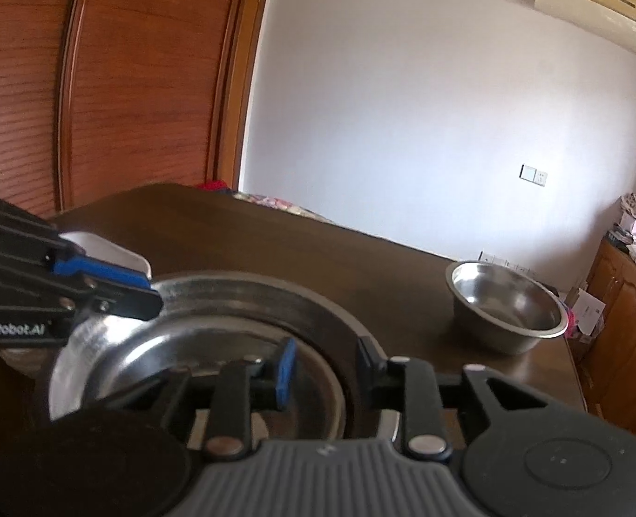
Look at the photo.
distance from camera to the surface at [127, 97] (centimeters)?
About 86.3 cm.
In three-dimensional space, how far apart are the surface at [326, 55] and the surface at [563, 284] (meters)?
They're about 2.022 m apart.
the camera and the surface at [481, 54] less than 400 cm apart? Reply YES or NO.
YES
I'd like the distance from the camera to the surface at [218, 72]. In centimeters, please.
About 117.4 cm from the camera.
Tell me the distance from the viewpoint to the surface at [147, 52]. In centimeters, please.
Around 84.8 cm.
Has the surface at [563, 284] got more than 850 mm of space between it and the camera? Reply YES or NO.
YES
